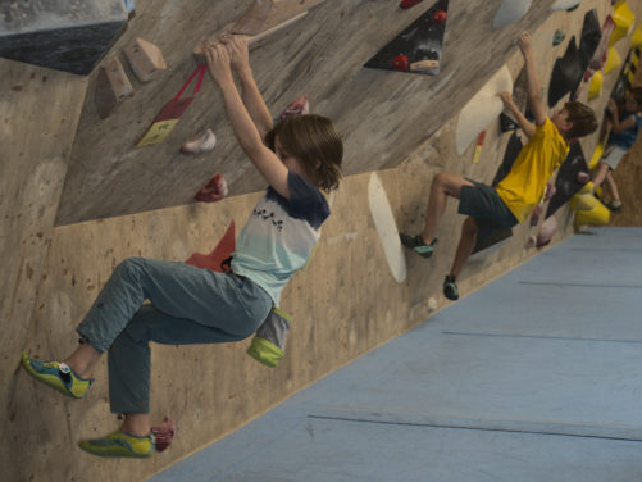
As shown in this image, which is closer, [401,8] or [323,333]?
[401,8]

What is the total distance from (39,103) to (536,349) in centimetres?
277

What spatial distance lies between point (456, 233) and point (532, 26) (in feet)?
4.00

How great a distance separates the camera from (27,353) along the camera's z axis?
2136mm

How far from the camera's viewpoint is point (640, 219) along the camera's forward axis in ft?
25.4

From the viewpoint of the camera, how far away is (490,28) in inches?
140

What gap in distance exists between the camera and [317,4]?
7.26 feet

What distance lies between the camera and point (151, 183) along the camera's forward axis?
7.82 ft

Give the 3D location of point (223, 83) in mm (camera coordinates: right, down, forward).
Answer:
(-220, -355, 1975)

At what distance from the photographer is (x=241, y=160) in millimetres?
2705

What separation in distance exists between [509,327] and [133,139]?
2716mm

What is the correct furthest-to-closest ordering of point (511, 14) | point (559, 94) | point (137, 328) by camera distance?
point (559, 94) > point (511, 14) > point (137, 328)

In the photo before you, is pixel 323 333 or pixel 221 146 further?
pixel 323 333

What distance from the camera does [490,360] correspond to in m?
3.72

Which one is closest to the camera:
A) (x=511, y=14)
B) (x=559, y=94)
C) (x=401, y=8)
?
(x=401, y=8)

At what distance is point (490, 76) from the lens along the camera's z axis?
427 cm

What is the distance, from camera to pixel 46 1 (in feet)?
4.85

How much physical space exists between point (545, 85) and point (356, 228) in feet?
6.49

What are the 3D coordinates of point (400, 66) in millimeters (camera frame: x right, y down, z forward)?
(274, -603, 2999)

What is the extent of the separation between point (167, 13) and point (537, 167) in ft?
10.2

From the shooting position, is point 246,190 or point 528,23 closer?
point 246,190

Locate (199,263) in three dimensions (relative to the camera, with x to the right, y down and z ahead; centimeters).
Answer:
(-39, 7, 277)

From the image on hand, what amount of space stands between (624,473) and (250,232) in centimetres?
124
